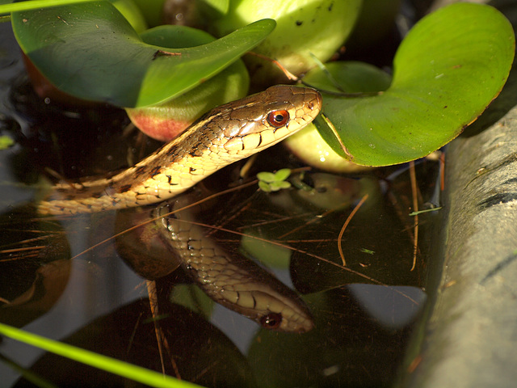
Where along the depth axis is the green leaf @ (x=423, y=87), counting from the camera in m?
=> From the viewpoint of this photo, the green leaf @ (x=423, y=87) is 0.130 metres away.
